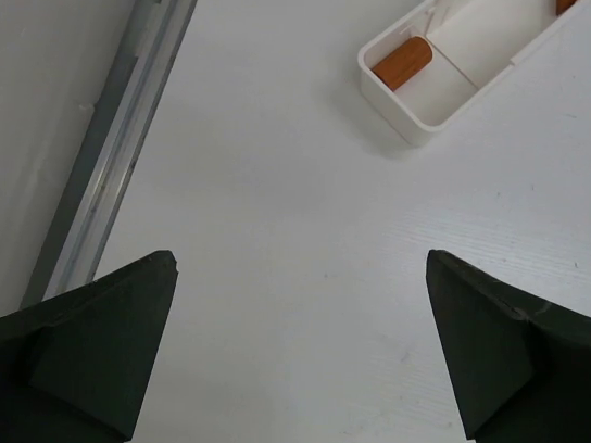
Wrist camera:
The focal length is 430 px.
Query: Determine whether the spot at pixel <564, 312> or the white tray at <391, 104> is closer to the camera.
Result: The spot at pixel <564, 312>.
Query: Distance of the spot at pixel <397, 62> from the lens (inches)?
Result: 15.4 in.
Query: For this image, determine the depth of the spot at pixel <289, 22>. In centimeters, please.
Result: 43.1 cm.
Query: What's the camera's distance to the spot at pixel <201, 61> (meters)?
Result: 0.424 m.
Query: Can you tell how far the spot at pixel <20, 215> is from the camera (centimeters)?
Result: 41.1 cm.
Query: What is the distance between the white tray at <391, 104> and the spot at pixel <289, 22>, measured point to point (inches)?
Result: 6.0 in.
